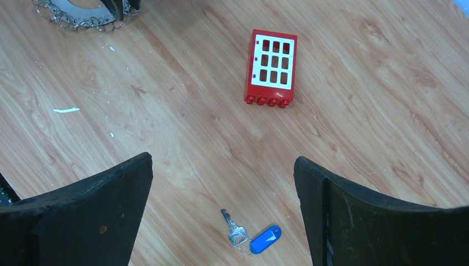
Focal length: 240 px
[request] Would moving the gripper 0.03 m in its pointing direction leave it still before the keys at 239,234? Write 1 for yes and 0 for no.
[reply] 0
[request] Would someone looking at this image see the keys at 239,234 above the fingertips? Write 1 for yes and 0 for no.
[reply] 0
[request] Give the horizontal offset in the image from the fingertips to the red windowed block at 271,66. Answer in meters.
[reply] 0.058 m right
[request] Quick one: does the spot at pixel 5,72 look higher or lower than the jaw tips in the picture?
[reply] higher
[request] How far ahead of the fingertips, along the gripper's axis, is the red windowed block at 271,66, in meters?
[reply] 0.191 m
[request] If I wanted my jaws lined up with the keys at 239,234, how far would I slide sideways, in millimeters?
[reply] 15 mm right
